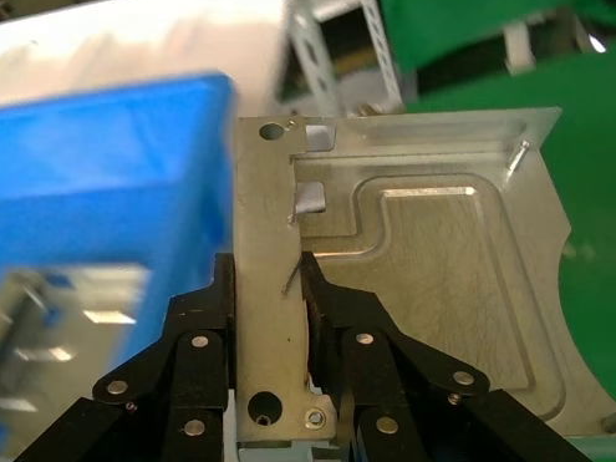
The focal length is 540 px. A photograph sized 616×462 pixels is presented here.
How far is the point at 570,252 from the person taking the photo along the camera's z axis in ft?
1.779

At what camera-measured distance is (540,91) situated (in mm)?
719

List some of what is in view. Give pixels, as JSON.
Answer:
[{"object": "plate", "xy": [447, 278]}]

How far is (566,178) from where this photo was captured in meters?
0.606

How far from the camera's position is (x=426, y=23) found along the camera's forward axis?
4.376ft

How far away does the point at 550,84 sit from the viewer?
28.46 inches

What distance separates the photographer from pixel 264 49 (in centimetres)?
47.7

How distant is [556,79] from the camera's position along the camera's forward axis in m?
0.724

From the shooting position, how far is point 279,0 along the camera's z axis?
530 millimetres
